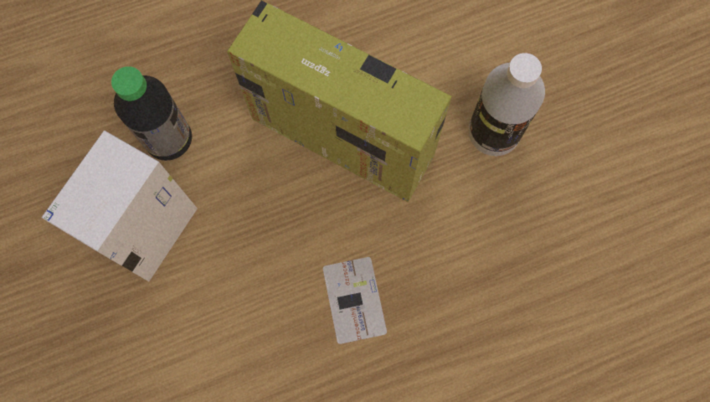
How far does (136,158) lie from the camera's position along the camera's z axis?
25.94 inches

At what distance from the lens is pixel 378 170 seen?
0.767m

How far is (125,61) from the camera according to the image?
86.6 cm

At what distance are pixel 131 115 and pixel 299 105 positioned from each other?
6.56 inches

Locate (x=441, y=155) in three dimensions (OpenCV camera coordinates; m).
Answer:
(0.099, -0.052, 0.831)

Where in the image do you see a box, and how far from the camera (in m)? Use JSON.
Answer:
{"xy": [122, 206], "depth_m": 0.647}

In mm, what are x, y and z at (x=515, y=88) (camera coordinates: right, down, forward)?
(154, -108, 696)

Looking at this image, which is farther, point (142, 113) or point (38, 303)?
point (38, 303)

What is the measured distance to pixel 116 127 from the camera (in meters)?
0.843

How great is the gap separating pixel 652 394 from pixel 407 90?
412 mm

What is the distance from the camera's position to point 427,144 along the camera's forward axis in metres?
0.681

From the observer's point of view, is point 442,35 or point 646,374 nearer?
point 646,374

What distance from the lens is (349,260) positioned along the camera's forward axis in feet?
2.617

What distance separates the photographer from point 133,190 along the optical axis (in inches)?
25.62

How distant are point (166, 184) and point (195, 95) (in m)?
0.188

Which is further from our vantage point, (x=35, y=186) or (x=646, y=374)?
(x=35, y=186)

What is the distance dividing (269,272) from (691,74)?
544 millimetres

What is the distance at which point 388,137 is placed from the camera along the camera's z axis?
0.663m
